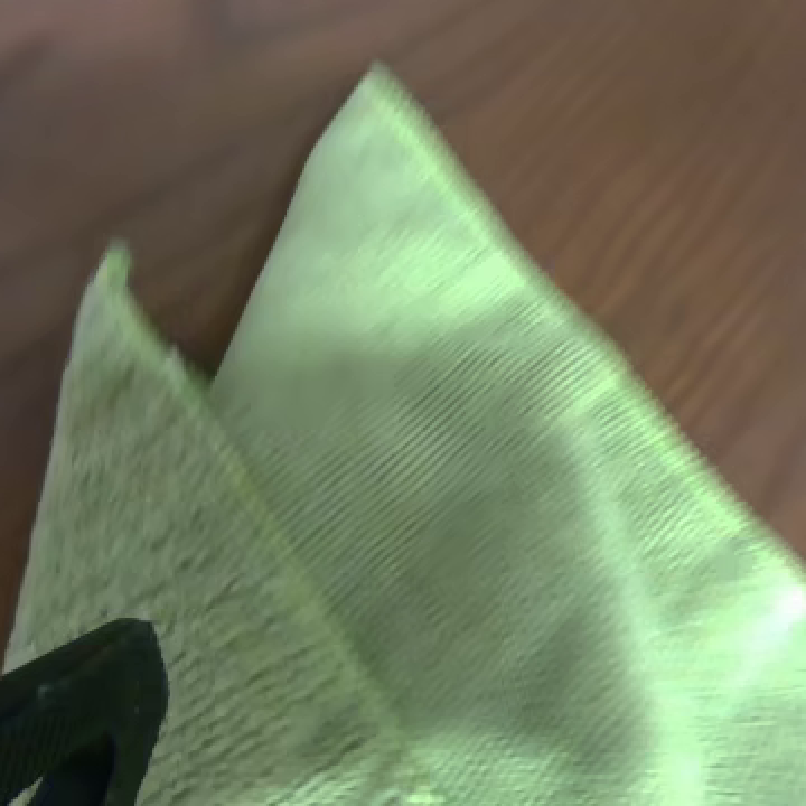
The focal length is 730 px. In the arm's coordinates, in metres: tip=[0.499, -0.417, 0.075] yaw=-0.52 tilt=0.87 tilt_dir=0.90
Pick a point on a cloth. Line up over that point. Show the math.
Cloth: pixel (480, 605)
Going straight down, the gripper lands at: (448, 678)
Offset right in the picture ≈ 0.007 m
Offset up in the picture ≈ 0.016 m
Picture right, in the arm's axes = (cos(yaw), sin(yaw)) = (cos(-0.52), sin(-0.52)) = (0.868, -0.497)
Picture up, in the arm's axes = (-sin(yaw), cos(yaw)) = (0.497, 0.868)
Move = offset right × picture right + offset up × picture up = 0.007 × (0.868, -0.497) + 0.016 × (0.497, 0.868) = (0.014, 0.010) m
New position = tip + move = (0.499, -0.417) + (0.014, 0.010) = (0.513, -0.407) m
Distance to move = √(0.014² + 0.010²) = 0.017 m
Lined up before the move (within 0.02 m)? 0.017 < 0.02, so yes
